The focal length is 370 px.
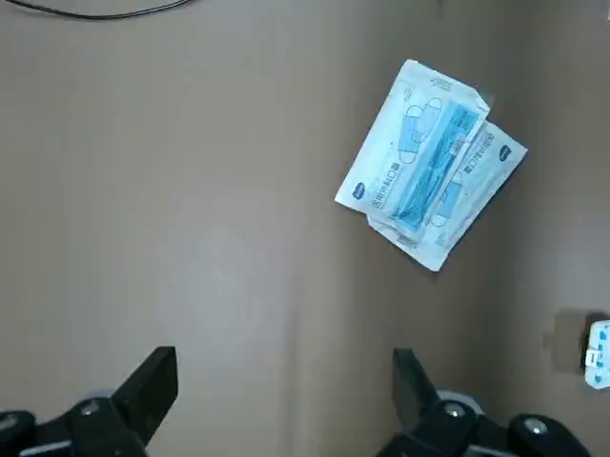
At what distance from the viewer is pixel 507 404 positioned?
638mm

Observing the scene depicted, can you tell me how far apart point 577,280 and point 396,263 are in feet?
1.02

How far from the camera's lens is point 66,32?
56.5 cm

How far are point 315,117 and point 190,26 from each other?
0.780 feet

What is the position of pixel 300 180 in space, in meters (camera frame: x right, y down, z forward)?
(-0.010, -0.085, 0.593)

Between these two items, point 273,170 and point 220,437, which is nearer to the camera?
point 273,170

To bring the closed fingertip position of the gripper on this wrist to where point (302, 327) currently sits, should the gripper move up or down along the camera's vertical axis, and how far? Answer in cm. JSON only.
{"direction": "down", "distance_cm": 10.5}

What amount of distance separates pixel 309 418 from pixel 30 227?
0.56 m

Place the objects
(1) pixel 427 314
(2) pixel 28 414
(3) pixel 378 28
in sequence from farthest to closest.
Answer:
(1) pixel 427 314 > (3) pixel 378 28 > (2) pixel 28 414

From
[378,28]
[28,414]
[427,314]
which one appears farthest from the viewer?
[427,314]

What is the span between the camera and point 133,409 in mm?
109

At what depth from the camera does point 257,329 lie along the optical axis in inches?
24.29

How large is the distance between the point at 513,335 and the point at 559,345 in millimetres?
83

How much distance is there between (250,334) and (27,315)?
0.37 meters

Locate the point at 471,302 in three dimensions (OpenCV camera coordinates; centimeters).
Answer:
(27.6, 11.5, 61.8)

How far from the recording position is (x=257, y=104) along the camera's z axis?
580mm

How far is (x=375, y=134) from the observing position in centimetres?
57.8

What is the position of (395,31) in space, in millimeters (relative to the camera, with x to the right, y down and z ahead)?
(138, -315, 572)

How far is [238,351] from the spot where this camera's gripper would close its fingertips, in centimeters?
49.9

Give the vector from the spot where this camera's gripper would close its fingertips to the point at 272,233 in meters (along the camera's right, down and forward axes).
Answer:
(-0.048, -0.051, 0.445)

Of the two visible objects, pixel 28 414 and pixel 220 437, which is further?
pixel 220 437

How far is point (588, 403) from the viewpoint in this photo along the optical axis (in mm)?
641

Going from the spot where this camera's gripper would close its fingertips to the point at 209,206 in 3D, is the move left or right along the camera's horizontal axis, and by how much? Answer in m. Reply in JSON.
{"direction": "left", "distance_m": 0.148}

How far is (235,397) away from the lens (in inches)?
24.74

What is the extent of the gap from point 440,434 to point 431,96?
0.57m

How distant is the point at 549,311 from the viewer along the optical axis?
622mm
